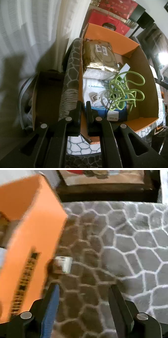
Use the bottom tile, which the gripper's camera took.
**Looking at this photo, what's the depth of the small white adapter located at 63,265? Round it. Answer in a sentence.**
Seen from the camera, the small white adapter located at 63,265 lies at a depth of 22 cm.

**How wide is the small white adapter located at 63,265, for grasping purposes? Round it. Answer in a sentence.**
To fit around the small white adapter located at 63,265, the fingers should spread 3 cm.

